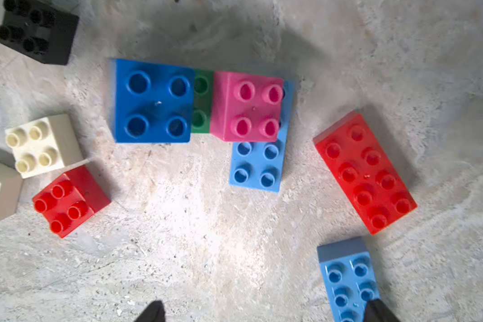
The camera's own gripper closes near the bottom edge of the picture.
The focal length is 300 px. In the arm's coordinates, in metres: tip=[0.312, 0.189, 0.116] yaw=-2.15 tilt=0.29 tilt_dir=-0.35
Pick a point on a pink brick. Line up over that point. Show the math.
Pink brick: pixel (248, 105)
Going straight down, the gripper lands at: (272, 191)
Offset right in the image ≈ -0.012 m
Offset up in the image ≈ 0.057 m
Image right, in the arm's axes = (cos(yaw), sin(yaw)) = (cos(-2.15), sin(-2.15)) = (-0.547, -0.837)
Image up, in the arm's axes = (-sin(yaw), cos(yaw)) = (0.837, -0.547)
Move = offset right * image right + offset up * image up = -0.012 * (-0.547, -0.837) + 0.057 * (0.837, -0.547) = (0.054, -0.021) m
Target = tip + move = (0.312, 0.189) + (0.054, -0.021) = (0.366, 0.168) m
Distance to move = sqrt(0.054^2 + (-0.021)^2) = 0.058 m
Lined up already (within 0.02 m)? 0.058 >= 0.02, so no
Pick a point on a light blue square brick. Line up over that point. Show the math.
Light blue square brick: pixel (257, 167)
Going straight down, the gripper lands at: (272, 191)
Offset right in the image ≈ -0.009 m
Offset up in the image ≈ 0.021 m
Image right, in the arm's axes = (cos(yaw), sin(yaw)) = (cos(-2.15), sin(-2.15)) = (-0.547, -0.837)
Image up, in the arm's axes = (-sin(yaw), cos(yaw)) = (0.837, -0.547)
Move = offset right * image right + offset up * image up = -0.009 * (-0.547, -0.837) + 0.021 * (0.837, -0.547) = (0.022, -0.004) m
Target = tip + move = (0.312, 0.189) + (0.022, -0.004) = (0.334, 0.185) m
Distance to move = sqrt(0.022^2 + (-0.004)^2) = 0.022 m
Lined up already (within 0.02 m)? 0.022 >= 0.02, so no
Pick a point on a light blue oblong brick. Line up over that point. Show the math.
Light blue oblong brick: pixel (346, 289)
Going straight down, the gripper lands at: (272, 191)
Offset right in the image ≈ 0.048 m
Offset up in the image ≈ -0.051 m
Image right, in the arm's axes = (cos(yaw), sin(yaw)) = (cos(-2.15), sin(-2.15)) = (-0.547, -0.837)
Image up, in the arm's axes = (-sin(yaw), cos(yaw)) = (0.837, -0.547)
Move = offset right * image right + offset up * image up = 0.048 * (-0.547, -0.837) + (-0.051) * (0.837, -0.547) = (-0.069, -0.012) m
Target = tip + move = (0.312, 0.189) + (-0.069, -0.012) = (0.243, 0.177) m
Distance to move = sqrt((-0.069)^2 + (-0.012)^2) = 0.070 m
Lined up already (within 0.02 m)? 0.070 >= 0.02, so no
